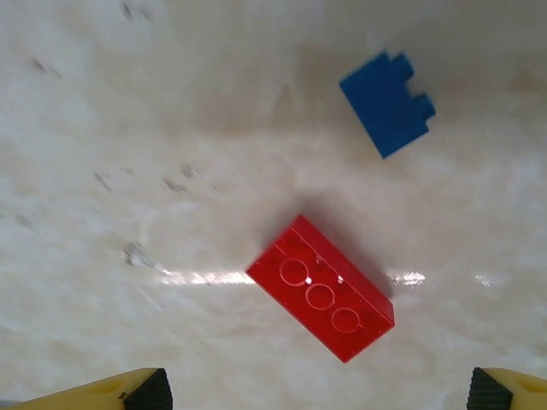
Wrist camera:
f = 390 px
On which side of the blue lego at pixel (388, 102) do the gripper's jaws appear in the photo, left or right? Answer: left
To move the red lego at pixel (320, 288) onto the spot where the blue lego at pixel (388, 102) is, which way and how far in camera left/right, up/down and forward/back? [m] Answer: right 0.023; up 0.069; back 0.035
